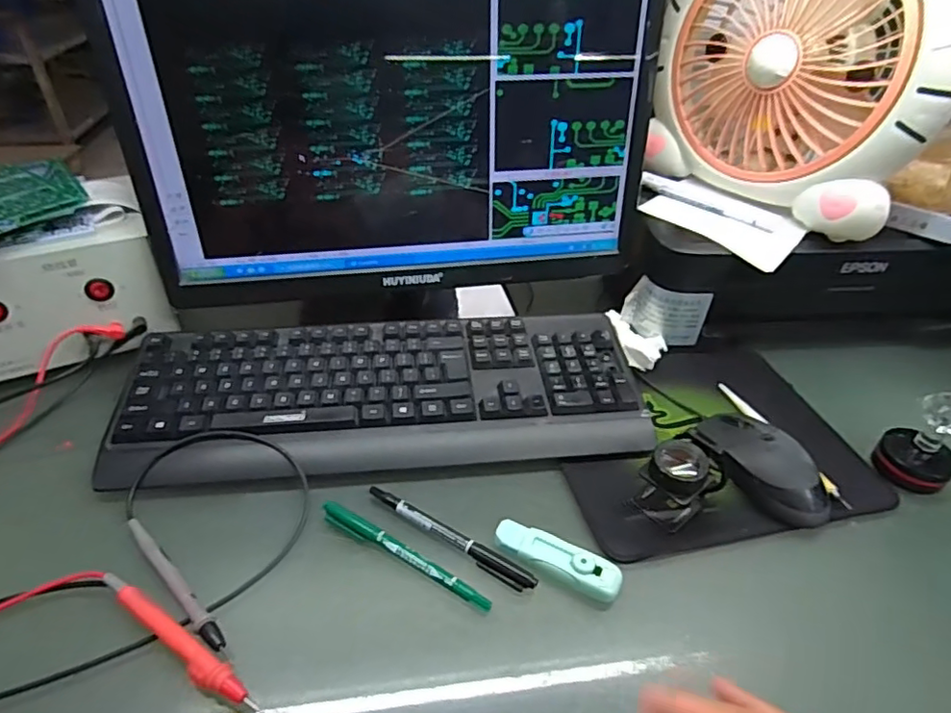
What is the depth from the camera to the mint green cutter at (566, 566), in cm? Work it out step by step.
Edges: (495, 528), (620, 590)
Actual size parallel to the image plane ~ 9.5 cm
Apparent size = sqrt((620 - 495)**2 + (590 - 528)**2) = 140 px
Focal length ~ 570 px
Depth = focal length * actual size / apparent size = 570 * 9.5 / 140 = 38.7 cm
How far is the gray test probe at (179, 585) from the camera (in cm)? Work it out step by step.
Edges: (128, 519), (221, 652)
Actual size parallel to the image plane ~ 10.5 cm
Apparent size = sqrt((221 - 128)**2 + (652 - 519)**2) = 162 px
Depth = focal length * actual size / apparent size = 570 * 10.5 / 162 = 36.9 cm
